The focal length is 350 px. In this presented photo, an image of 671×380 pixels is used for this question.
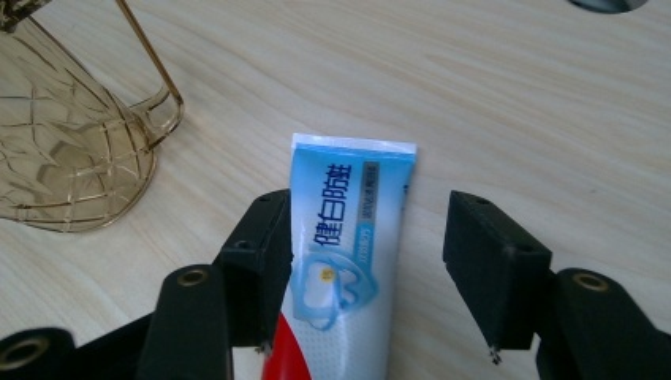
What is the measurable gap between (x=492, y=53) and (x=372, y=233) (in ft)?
0.409

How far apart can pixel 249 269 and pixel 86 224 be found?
142 mm

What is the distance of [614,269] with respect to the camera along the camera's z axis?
0.137 m

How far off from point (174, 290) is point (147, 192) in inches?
5.33

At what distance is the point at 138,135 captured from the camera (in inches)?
6.66

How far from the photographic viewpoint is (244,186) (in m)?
0.173

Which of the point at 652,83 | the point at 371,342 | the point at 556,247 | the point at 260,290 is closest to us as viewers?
the point at 260,290

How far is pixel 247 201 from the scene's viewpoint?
0.169m

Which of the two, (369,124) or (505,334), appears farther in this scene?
(369,124)

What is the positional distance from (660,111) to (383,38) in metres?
0.139

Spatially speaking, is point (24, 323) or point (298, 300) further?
point (24, 323)

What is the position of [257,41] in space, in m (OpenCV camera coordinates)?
(-0.048, -0.090, 0.210)

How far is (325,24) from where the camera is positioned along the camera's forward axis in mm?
208

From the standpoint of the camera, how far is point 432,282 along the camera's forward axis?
14.4 centimetres

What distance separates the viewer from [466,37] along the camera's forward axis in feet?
0.626

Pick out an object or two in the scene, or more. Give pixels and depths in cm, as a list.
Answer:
- tube (348, 238): 13.6 cm
- mug (64, 143): 13.2 cm

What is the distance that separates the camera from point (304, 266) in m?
0.130

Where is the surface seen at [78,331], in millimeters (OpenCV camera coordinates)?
(-116, 64, 155)
